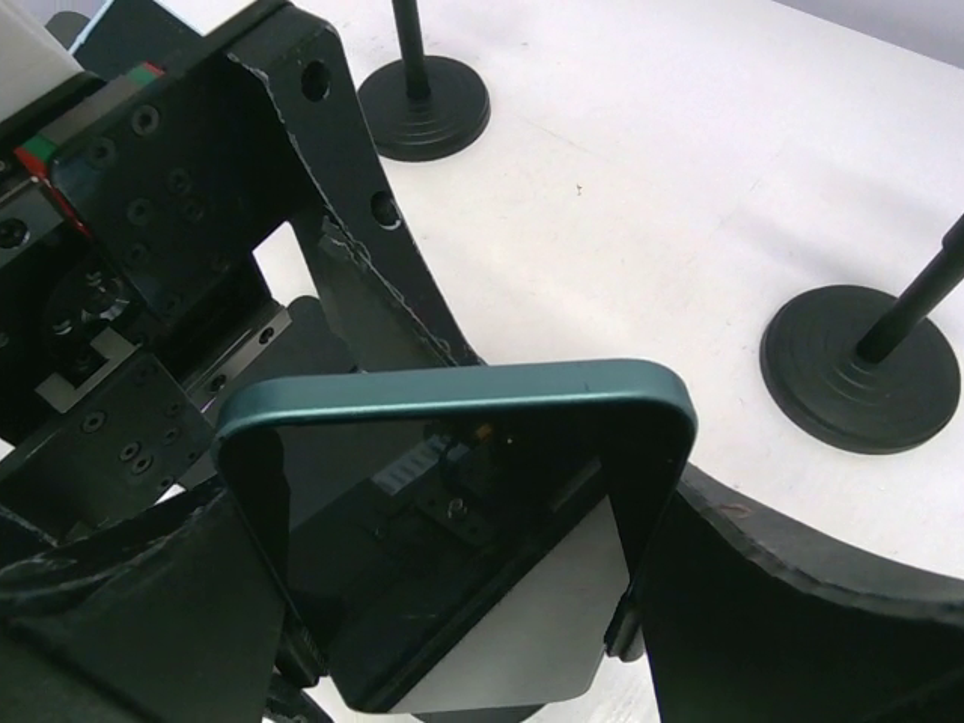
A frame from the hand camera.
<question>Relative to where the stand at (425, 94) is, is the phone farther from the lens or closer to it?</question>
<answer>Closer.</answer>
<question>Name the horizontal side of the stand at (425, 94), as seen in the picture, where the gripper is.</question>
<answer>Right.</answer>
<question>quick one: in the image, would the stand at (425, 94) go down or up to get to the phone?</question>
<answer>Down.</answer>
